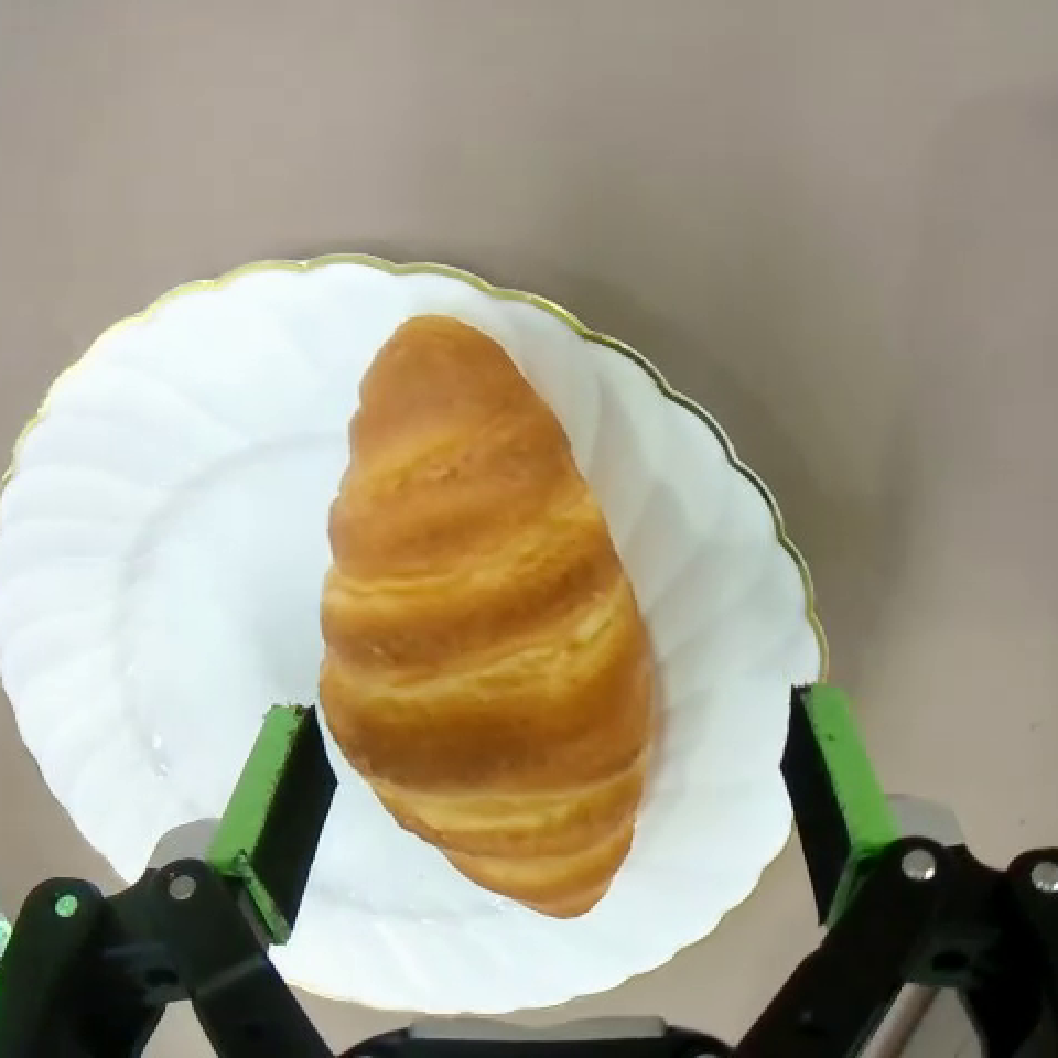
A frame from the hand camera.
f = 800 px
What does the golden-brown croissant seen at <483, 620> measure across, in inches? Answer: Approximately 2.5 in.
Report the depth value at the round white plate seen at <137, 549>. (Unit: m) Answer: It's 0.185 m away.
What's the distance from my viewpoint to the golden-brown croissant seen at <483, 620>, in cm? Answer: The depth is 13.9 cm.
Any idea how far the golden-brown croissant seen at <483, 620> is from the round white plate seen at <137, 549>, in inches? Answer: 4.1 in or so.
